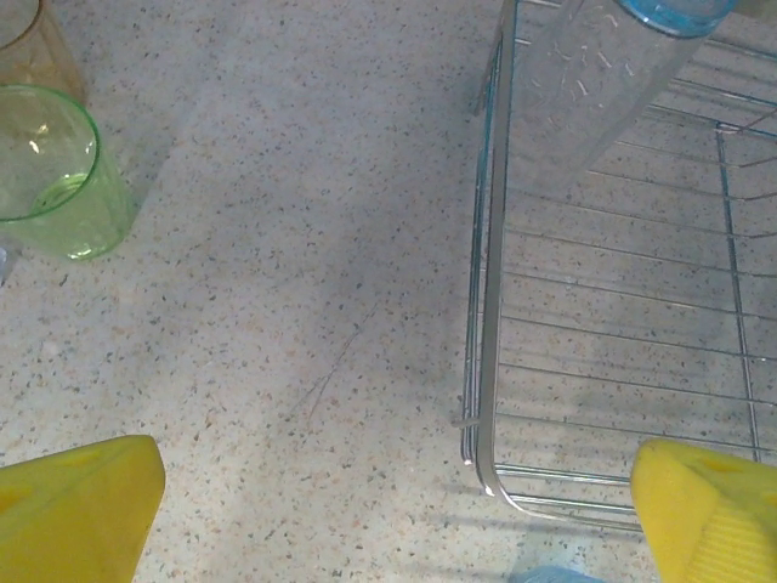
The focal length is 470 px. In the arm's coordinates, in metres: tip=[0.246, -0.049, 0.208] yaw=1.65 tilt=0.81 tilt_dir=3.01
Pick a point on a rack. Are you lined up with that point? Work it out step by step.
Rack: at (622, 318)
Spot straight below the gripper: (325, 450)
Gap right in the picture ~ 0.208 m
Gap up in the picture ~ 0.090 m
Picture right, in the arm's axes = (cos(yaw), sin(yaw)) = (cos(1.65), sin(1.65)) = (-0.079, 0.997)
Picture up, in the arm's axes = (-sin(yaw), cos(yaw)) = (-0.997, -0.079)
Move = gap right * picture right + gap up * picture up = 0.208 * (-0.079, 0.997) + 0.090 * (-0.997, -0.079) = (-0.106, 0.200) m
New position = tip + move = (0.246, -0.049) + (-0.106, 0.200) = (0.140, 0.151) m
Distance to move = sqrt((-0.106)**2 + 0.200**2) = 0.226 m
Lined up (within 0.02 m)? 0.226 >= 0.02, so no
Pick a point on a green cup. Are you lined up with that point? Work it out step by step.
Green cup: at (66, 203)
Spot straight below the gripper: (325, 450)
Gap right in the picture ~ -0.128 m
Gap up in the picture ~ 0.107 m
Picture right, in the arm's axes = (cos(yaw), sin(yaw)) = (cos(1.65), sin(1.65)) = (-0.079, 0.997)
Picture up, in the arm's axes = (-sin(yaw), cos(yaw)) = (-0.997, -0.079)
Move = gap right * picture right + gap up * picture up = -0.128 * (-0.079, 0.997) + 0.107 * (-0.997, -0.079) = (-0.097, -0.136) m
New position = tip + move = (0.246, -0.049) + (-0.097, -0.136) = (0.149, -0.185) m
Distance to move = sqrt((-0.097)**2 + (-0.136)**2) = 0.167 m
Lined up (within 0.02 m)? 0.167 >= 0.02, so no
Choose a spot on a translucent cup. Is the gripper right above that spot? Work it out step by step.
Translucent cup: at (37, 57)
Spot straight below the gripper: (325, 450)
Gap right in the picture ~ -0.167 m
Gap up in the picture ~ 0.200 m
Picture right, in the arm's axes = (cos(yaw), sin(yaw)) = (cos(1.65), sin(1.65)) = (-0.079, 0.997)
Picture up, in the arm's axes = (-sin(yaw), cos(yaw)) = (-0.997, -0.079)
Move = gap right * picture right + gap up * picture up = -0.167 * (-0.079, 0.997) + 0.200 * (-0.997, -0.079) = (-0.186, -0.182) m
New position = tip + move = (0.246, -0.049) + (-0.186, -0.182) = (0.060, -0.231) m
Distance to move = sqrt((-0.186)**2 + (-0.182)**2) = 0.260 m
Lined up (within 0.02 m)? 0.260 >= 0.02, so no
